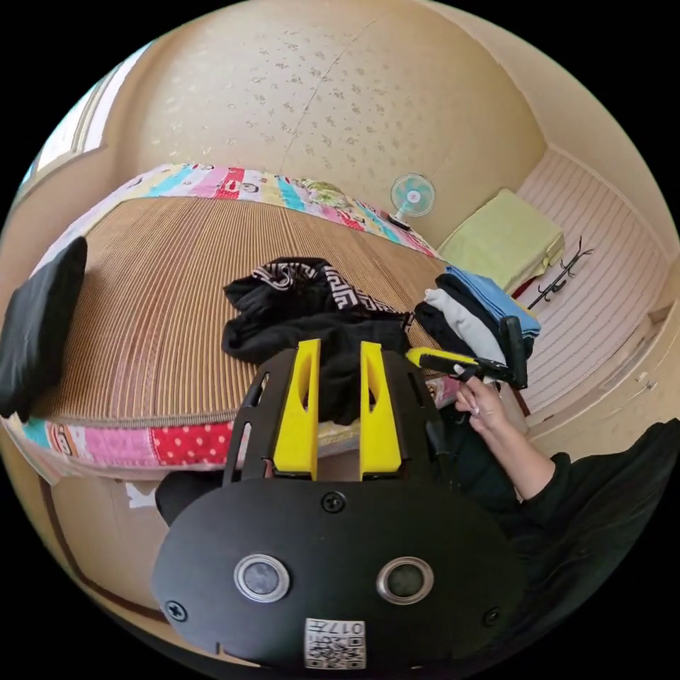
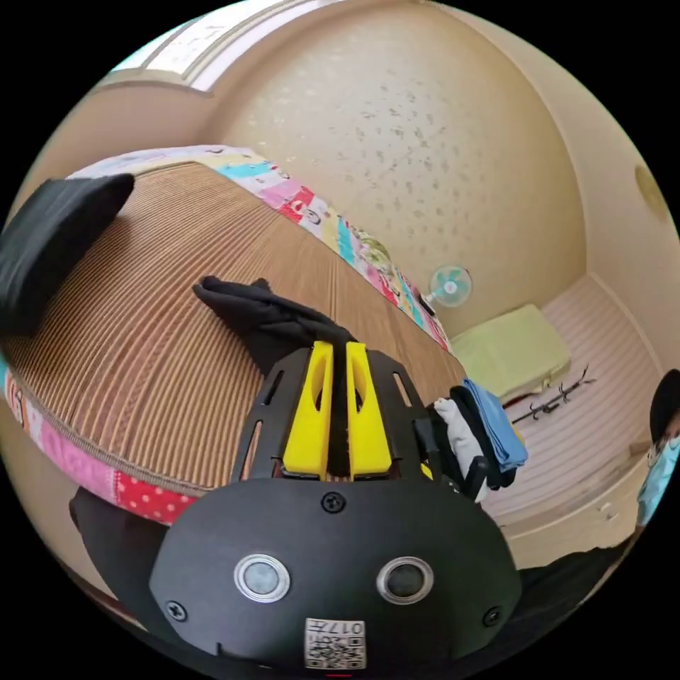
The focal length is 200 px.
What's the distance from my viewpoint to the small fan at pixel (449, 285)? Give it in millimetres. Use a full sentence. The camera depth at the small fan at pixel (449, 285) is 1408 mm.
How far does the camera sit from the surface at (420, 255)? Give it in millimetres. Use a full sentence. The camera is separated from the surface at (420, 255) by 1492 mm.
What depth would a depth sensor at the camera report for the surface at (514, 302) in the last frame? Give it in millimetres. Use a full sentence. Seen from the camera, the surface at (514, 302) in the last frame lies at a depth of 1807 mm.
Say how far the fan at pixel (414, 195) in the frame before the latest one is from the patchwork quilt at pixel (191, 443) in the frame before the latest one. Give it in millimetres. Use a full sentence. The direct distance between the fan at pixel (414, 195) in the frame before the latest one and the patchwork quilt at pixel (191, 443) in the frame before the latest one works out to 1769 mm.
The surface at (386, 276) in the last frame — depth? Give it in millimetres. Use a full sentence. Measured from the camera, the surface at (386, 276) in the last frame is 1195 mm away.
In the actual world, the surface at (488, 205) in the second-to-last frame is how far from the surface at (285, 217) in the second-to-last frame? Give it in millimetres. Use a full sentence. Going straight from the surface at (488, 205) in the second-to-last frame to the surface at (285, 217) in the second-to-last frame covers 2341 mm.
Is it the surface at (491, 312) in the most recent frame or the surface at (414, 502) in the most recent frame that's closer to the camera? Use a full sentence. Between the surface at (491, 312) in the most recent frame and the surface at (414, 502) in the most recent frame, the one closer to the camera is the surface at (414, 502) in the most recent frame.
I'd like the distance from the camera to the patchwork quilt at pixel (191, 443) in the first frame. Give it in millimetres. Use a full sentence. Seen from the camera, the patchwork quilt at pixel (191, 443) in the first frame lies at a depth of 175 mm.
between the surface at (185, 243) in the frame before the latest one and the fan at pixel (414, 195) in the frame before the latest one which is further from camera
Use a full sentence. For the surface at (185, 243) in the frame before the latest one versus the fan at pixel (414, 195) in the frame before the latest one, the deeper object is the fan at pixel (414, 195) in the frame before the latest one.
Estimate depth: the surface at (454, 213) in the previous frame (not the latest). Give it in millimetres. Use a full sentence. The surface at (454, 213) in the previous frame (not the latest) lies at roughly 1656 mm from the camera.
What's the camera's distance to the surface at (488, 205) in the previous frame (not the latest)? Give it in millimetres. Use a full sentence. Measured from the camera, the surface at (488, 205) in the previous frame (not the latest) is 1544 mm away.
